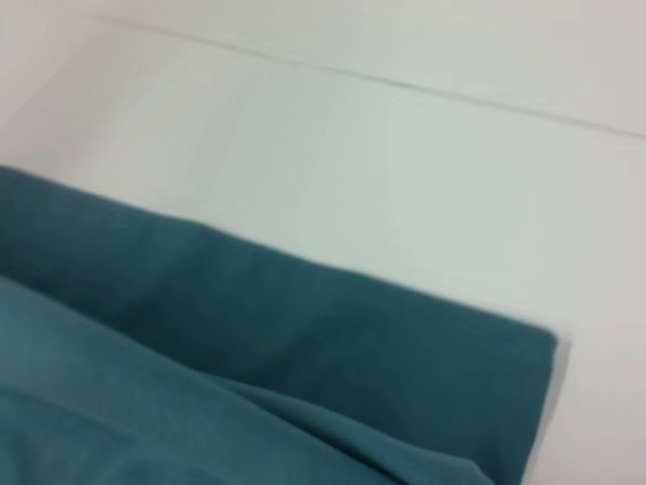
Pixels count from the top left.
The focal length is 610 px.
The image puts the shirt at (252, 374) at a depth of 0.316 meters.
Between pixel (259, 64) and pixel (199, 362), the lens is nearest to pixel (199, 362).
Weighing pixel (526, 287) against pixel (189, 215) for camera distance, the nearer is pixel (526, 287).
